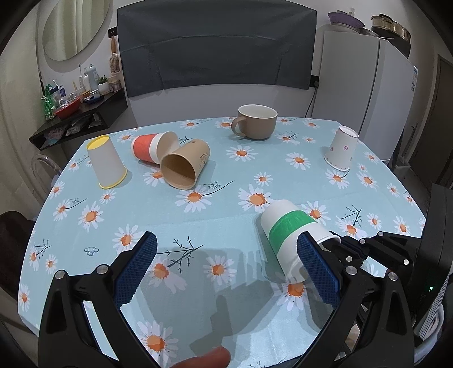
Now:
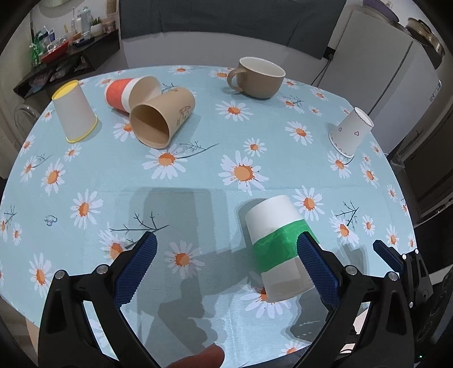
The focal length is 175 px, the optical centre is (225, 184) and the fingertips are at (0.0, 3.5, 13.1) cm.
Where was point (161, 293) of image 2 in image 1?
[202, 299]
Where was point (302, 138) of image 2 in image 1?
[301, 165]
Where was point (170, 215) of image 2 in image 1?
[203, 237]
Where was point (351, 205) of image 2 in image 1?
[354, 208]
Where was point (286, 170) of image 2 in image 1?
[291, 192]
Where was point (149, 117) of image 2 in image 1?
[177, 165]
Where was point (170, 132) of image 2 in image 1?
[196, 175]
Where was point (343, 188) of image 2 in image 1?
[344, 196]
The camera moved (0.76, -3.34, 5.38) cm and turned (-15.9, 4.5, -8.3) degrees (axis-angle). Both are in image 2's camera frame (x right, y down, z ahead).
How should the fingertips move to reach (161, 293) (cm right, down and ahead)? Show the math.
In image 1: (202, 299)
Lens distortion: noticeable, but triangulation still works here
Corrected for the turn = (202, 299) rotated by (15.9, -4.5, 8.3) degrees = (180, 235)
Parallax in y = 235 - 293 = -58 px
Pixels from centre = 235 - 184 = 51 px
Depth = (focal length * move down - pixels from centre * move ahead) / parallax = (175 * (-3.34) - 51 * 5.38) / (-58) = (-584.5 - 274.38) / (-58) = -858.88 / (-58) = 14.8 cm
Right of the camera ~ -6.8 cm
Down from the camera ~ 11.4 cm
Offset = (right, down, depth) - fingertips = (-6.8, 11.4, 14.8) - (0.0, 3.5, 13.1) = (-6.8, 7.9, 1.7) cm
Between the fingers? no
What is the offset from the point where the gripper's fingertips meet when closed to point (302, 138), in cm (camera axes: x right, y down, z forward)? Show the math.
In image 1: (301, 165)
Lens distortion: too large to triangulate
Depth by eye ~ 29.3 cm
Right of the camera ~ 14.1 cm
Down from the camera ~ -8.4 cm
Offset = (right, down, depth) - fingertips = (14.1, -8.4, 29.3) - (0.0, 3.5, 13.1) = (14.1, -11.9, 16.2) cm
Between the fingers? no
